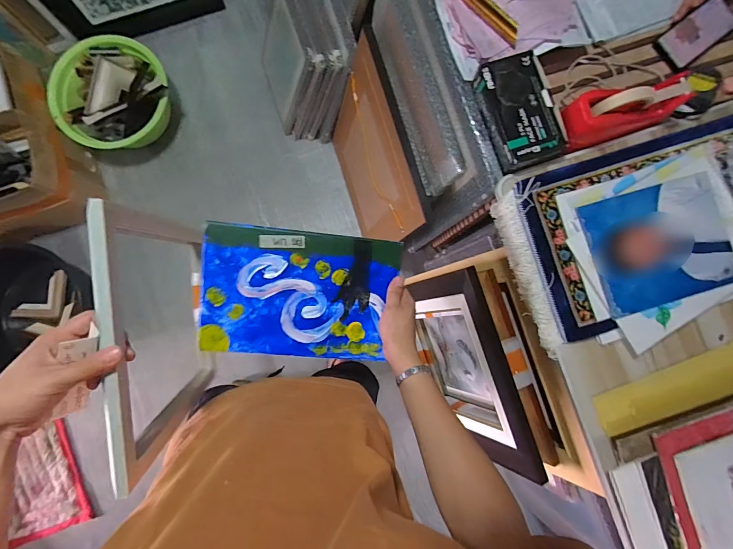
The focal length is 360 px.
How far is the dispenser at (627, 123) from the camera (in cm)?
61.8
